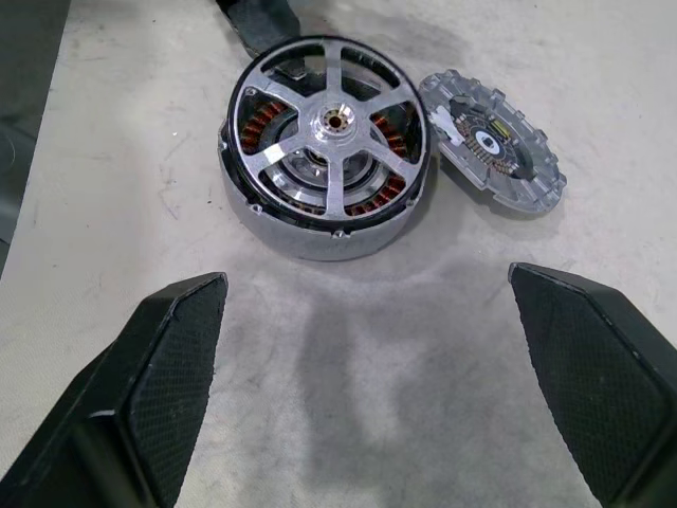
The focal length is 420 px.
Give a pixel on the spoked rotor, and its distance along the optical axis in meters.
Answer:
[329,123], 0.174 meters

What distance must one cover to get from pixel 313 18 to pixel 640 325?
248 mm

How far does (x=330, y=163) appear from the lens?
0.167 meters

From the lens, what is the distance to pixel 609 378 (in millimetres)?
68

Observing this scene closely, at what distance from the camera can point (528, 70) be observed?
25.6cm

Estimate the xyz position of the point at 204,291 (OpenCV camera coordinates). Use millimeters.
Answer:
(-27, 8, 88)

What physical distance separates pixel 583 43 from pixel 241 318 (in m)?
0.286

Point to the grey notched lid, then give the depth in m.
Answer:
[495,142], 0.210 m

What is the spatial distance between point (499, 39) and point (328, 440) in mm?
261

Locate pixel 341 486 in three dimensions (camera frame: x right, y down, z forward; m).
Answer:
(0.003, 0.084, 0.149)

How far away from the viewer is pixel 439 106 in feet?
0.630

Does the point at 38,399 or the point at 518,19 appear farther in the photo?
the point at 518,19

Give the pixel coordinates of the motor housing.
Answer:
(318,238)

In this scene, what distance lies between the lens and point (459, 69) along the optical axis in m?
0.250

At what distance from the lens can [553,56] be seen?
0.267 metres

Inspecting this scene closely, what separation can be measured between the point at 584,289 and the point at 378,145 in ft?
0.372

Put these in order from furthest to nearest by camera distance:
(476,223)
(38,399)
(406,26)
(406,26)
(476,223)
(38,399)

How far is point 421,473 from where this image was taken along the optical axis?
15.2 centimetres

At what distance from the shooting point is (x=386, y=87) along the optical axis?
7.56 inches

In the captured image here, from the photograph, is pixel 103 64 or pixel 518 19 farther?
pixel 518 19
